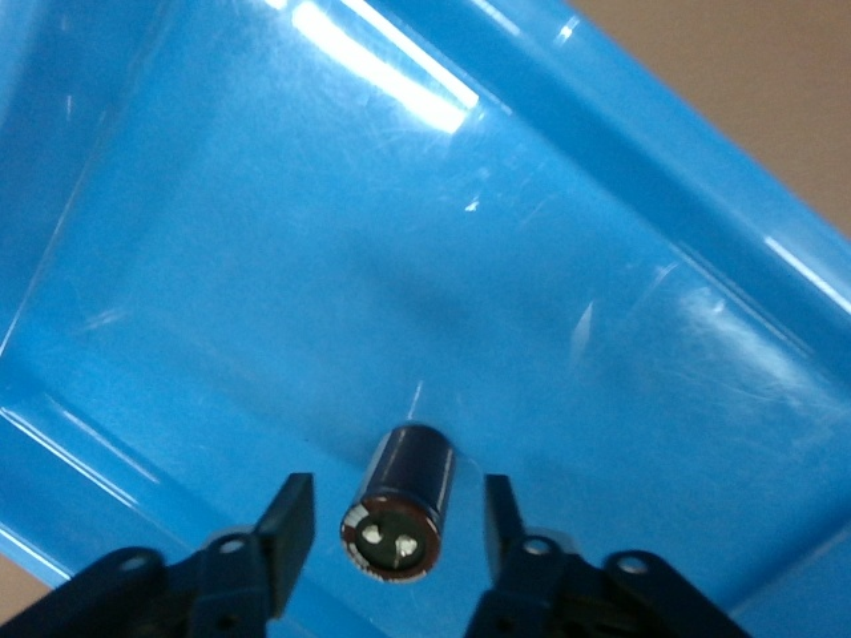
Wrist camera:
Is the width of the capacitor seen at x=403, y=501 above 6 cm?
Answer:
no
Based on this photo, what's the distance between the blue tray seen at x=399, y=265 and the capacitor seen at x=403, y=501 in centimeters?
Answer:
7.6 cm
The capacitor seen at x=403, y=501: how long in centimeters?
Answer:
5.3 cm
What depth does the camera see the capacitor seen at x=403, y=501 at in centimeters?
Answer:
15.0 cm
